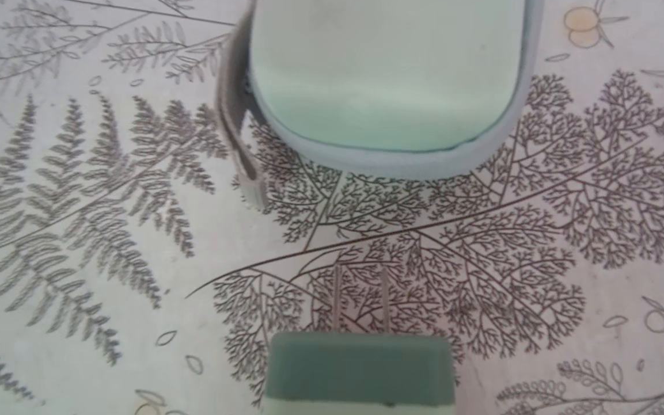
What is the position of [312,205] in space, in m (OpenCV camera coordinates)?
(-0.006, 0.000, 0.126)

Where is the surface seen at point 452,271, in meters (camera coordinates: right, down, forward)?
(0.036, 0.018, 0.113)

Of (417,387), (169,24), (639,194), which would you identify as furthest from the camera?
(169,24)

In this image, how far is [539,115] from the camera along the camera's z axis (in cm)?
12.3

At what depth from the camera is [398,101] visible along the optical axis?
9.0 centimetres

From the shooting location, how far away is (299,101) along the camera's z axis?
95 millimetres

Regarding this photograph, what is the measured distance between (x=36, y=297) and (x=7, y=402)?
3.1 cm

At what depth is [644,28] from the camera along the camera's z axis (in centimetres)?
12.6

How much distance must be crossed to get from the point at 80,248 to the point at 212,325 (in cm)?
5.4

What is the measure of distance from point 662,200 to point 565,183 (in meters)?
0.028

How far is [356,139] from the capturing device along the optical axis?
0.312 feet

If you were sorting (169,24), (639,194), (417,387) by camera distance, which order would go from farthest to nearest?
1. (169,24)
2. (639,194)
3. (417,387)

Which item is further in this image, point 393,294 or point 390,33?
point 393,294

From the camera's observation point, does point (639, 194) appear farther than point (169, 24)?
No

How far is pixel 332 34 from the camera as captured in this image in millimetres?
93

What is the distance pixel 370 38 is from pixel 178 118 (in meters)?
0.082

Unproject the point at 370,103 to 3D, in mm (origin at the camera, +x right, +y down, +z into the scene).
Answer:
(9, -22, 91)

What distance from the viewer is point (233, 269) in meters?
0.125

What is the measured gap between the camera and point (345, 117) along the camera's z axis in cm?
9.3

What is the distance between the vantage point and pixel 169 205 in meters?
0.135

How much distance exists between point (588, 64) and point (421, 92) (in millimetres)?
75

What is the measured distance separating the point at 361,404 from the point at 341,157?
5.4 centimetres
